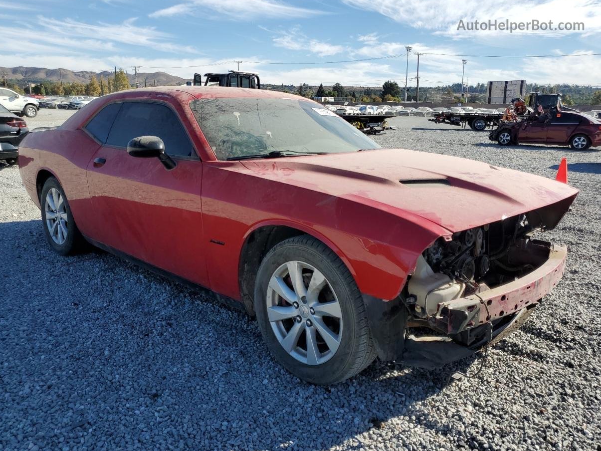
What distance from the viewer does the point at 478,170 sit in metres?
3.25

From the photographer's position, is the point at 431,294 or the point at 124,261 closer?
the point at 431,294

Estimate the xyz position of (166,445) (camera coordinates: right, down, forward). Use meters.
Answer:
(-0.61, 1.00, 2.16)

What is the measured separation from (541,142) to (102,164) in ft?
55.5

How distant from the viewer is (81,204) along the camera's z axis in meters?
4.14

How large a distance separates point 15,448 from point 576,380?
2.87 meters

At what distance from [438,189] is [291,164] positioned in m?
0.92

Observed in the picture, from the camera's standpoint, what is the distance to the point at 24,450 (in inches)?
82.9

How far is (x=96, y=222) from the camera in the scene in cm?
402

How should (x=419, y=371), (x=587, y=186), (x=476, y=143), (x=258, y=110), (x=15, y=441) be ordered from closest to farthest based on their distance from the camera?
(x=15, y=441) → (x=419, y=371) → (x=258, y=110) → (x=587, y=186) → (x=476, y=143)

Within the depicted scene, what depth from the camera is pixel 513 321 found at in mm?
2729

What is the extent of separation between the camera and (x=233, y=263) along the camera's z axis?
115 inches

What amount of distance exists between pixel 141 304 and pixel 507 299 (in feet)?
8.48

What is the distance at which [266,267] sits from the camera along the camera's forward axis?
8.87 feet

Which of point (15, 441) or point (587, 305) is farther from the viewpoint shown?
point (587, 305)

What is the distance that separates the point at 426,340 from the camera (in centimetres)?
243

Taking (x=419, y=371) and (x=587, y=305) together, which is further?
(x=587, y=305)

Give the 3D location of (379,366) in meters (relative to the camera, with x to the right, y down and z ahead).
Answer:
(0.47, 0.84, 2.83)

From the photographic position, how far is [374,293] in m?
2.23

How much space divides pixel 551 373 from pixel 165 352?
2292mm

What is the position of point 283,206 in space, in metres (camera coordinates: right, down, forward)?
(-0.09, -0.10, 2.56)

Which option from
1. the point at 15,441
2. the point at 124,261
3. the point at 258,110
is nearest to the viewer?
the point at 15,441

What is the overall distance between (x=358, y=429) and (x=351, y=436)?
0.21ft
